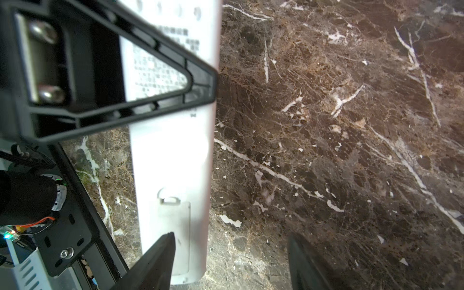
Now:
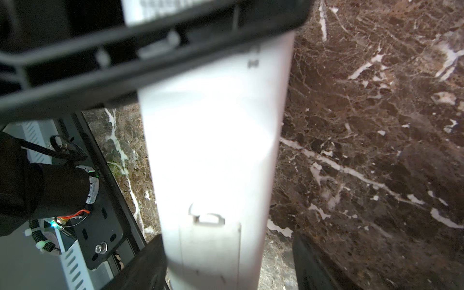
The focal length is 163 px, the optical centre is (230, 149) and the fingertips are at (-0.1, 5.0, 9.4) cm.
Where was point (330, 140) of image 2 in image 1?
[269, 154]
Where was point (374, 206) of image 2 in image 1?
[295, 200]
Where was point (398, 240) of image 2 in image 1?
[308, 222]
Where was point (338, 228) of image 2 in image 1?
[272, 217]
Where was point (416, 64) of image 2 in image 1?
[320, 105]
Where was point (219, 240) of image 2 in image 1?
[176, 214]
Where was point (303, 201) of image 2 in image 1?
[250, 199]
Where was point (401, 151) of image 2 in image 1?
[312, 162]
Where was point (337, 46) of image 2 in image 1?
[275, 87]
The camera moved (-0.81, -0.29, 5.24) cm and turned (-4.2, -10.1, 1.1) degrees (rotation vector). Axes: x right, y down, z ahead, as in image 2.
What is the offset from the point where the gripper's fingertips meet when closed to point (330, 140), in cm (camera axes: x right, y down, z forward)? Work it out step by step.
Same point in image 1: (269, 154)
Lens distortion: small
Corrected for the turn = (269, 154) rotated by (4.2, 10.1, -1.1) degrees = (301, 141)
Shift in x = 301 - 330 = -29 px
Pixels from centre = 301 - 230 = 71 px
Depth = (focal length * move right - pixels from centre * move ahead) / shift = (163 * (-0.81) - 71 * 5.24) / (-29) = (-132.03 - 372.04) / (-29) = -504.07 / (-29) = 17.4 cm
Right of the camera = (x - centre x) * depth / focal length = (330 - 230) * 17.4 / 163 = 10.7 cm
Down from the camera = (y - centre y) * depth / focal length = (140 - 149) * 17.4 / 163 = -1.0 cm
From the fingertips = (right, down, depth) - fingertips = (10.7, -1.0, 17.4) - (-0.1, 5.0, 9.4) = (10.8, -6.0, 8.0) cm
Would closing now pinch that exact spot? no
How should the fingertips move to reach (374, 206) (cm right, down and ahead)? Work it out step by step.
Same point in image 1: (295, 200)
Lens distortion: small
Corrected for the turn = (295, 200) rotated by (4.2, 10.1, -1.1) degrees = (330, 190)
Shift in x = 330 - 374 = -44 px
Pixels from centre = 330 - 230 = 100 px
Depth = (focal length * move right - pixels from centre * move ahead) / shift = (163 * (-0.81) - 100 * 5.24) / (-44) = (-132.03 - 524) / (-44) = -656.03 / (-44) = 14.9 cm
Right of the camera ~ 13.2 cm
Down from the camera ~ 4.8 cm
From the fingertips = (right, down, depth) - fingertips = (13.2, 4.8, 14.9) - (-0.1, 5.0, 9.4) = (13.3, -0.2, 5.5) cm
Would closing now pinch that exact spot? no
